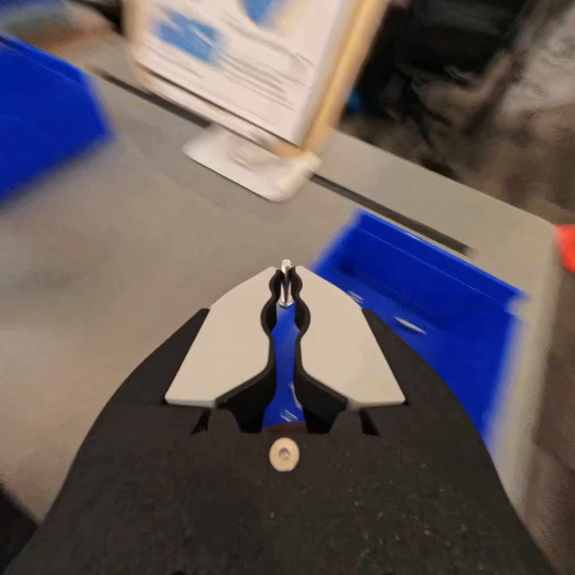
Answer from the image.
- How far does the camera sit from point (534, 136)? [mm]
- 1846 mm
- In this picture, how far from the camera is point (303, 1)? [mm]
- 257 mm
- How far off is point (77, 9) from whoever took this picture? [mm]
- 692 mm
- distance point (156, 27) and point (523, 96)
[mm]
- 2224 mm
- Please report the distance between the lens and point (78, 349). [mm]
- 308 mm
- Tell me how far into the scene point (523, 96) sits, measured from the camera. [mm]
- 1526 mm
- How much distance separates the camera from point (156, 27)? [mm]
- 336 mm
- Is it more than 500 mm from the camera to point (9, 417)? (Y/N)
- N
